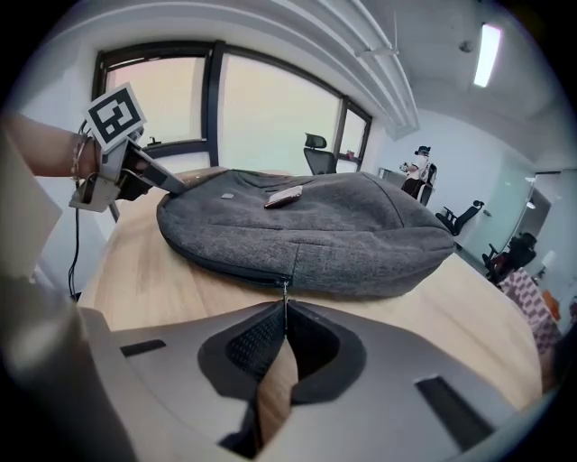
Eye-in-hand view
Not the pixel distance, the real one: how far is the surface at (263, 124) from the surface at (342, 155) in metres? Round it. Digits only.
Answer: 1.4
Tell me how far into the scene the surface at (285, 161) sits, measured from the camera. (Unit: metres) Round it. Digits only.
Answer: 1.4
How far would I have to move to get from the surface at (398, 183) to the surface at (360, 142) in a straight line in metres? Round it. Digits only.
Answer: 1.2
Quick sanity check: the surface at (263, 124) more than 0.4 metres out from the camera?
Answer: yes
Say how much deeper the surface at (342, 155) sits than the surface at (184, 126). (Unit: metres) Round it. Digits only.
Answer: 1.2
